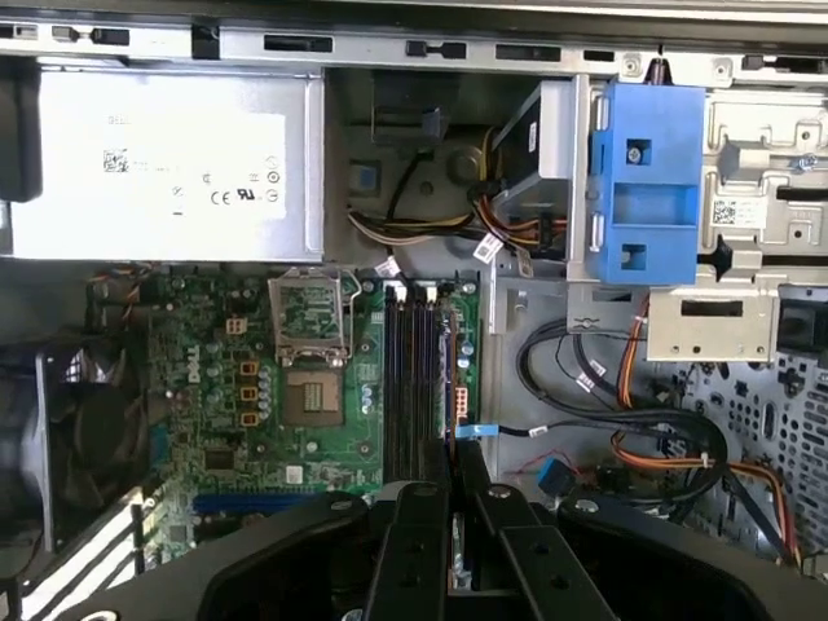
### Please check if the power supply at (157, 170)'s width goes beyond 0.04 metres.
Yes.

### Along its longest axis, how long is the power supply at (157, 170)?
~0.110 metres.

### I'm trying to tell which is farther from the camera, the power supply at (157, 170) or the processor socket at (312, 390).
The processor socket.

